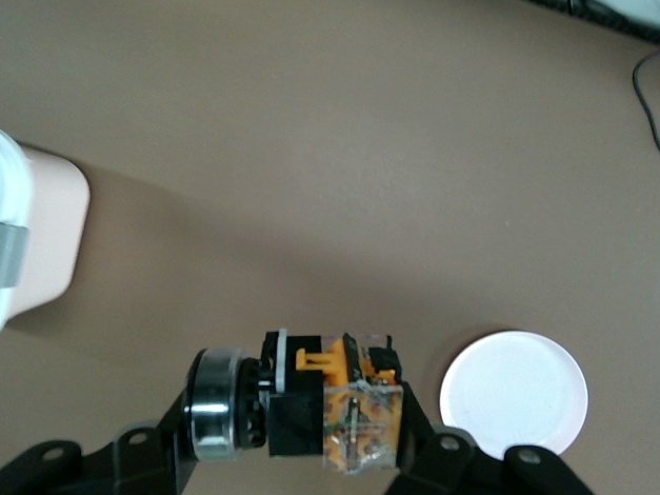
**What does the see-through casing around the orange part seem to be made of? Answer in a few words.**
Clear plastic

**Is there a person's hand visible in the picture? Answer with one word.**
No

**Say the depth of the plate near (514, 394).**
about 0.532 meters

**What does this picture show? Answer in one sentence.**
A black gripper holds a device with orange, black, clear and silver parts over a plain greyish-beige surface, with a round white object at the lower right and a pale rounded container at the left edge.

